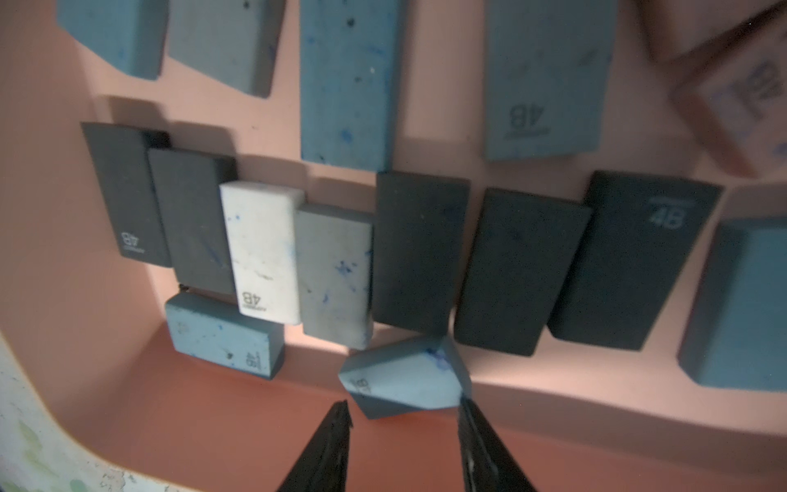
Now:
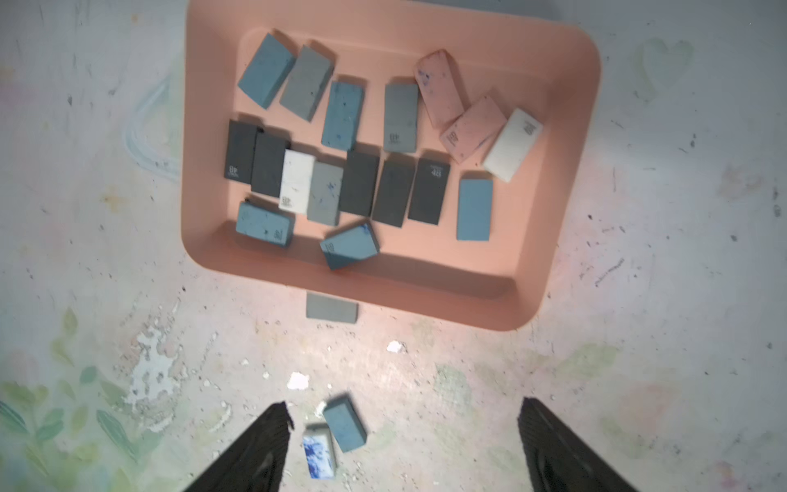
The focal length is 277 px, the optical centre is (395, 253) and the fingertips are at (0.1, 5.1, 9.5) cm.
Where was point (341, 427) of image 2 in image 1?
out of view
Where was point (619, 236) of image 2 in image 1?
out of view
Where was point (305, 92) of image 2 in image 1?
[230, 6]
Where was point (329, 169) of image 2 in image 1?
[334, 229]
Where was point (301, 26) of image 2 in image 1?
out of view
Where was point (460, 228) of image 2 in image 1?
[713, 361]
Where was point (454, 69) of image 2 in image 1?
out of view
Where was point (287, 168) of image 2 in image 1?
[236, 229]
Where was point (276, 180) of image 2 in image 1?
[219, 257]
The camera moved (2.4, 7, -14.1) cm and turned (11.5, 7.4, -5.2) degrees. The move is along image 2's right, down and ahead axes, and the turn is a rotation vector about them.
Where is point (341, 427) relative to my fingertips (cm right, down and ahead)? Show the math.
In image 1: out of view, so can't triangulate
Depth ≈ 26.0 cm
Right of the camera ≈ -5.1 cm
Down from the camera ≈ 15.2 cm
From the fingertips = (right, down, depth) - fingertips = (-5.1, 15.2, 26.0) - (0.1, 5.1, 9.5) = (-5.2, 10.1, 16.5) cm
Would the fingertips close on that exact spot? no
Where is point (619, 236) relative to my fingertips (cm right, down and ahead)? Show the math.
In image 1: out of view, so can't triangulate
Depth ≈ 22.2 cm
Right of the camera = (x - centre x) · depth / focal length = (619 - 395) · 22.2 / 277 = 18.0 cm
Down from the camera = (y - centre y) · depth / focal length = (236 - 253) · 22.2 / 277 = -1.4 cm
From the fingertips = (right, down, depth) - fingertips = (18.0, -1.4, 22.2) - (0.1, 5.1, 9.5) = (17.9, -6.5, 12.7) cm
Would the fingertips close on that exact spot? no
